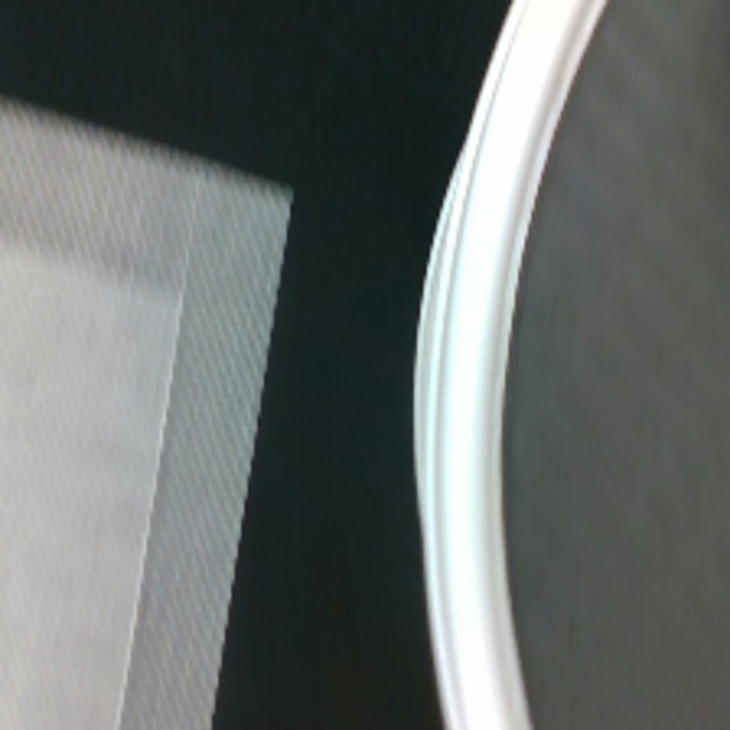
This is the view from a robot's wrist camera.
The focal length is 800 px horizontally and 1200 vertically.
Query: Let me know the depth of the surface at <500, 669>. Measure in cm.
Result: 19.3
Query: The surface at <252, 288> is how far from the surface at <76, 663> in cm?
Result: 14.2
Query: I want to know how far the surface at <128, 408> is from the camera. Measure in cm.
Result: 37.4
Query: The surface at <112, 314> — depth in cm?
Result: 37.4
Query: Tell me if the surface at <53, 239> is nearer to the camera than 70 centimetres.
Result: Yes
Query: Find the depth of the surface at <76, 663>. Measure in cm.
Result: 37.5
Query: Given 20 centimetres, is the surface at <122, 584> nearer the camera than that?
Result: No
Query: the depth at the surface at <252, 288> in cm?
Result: 37.2
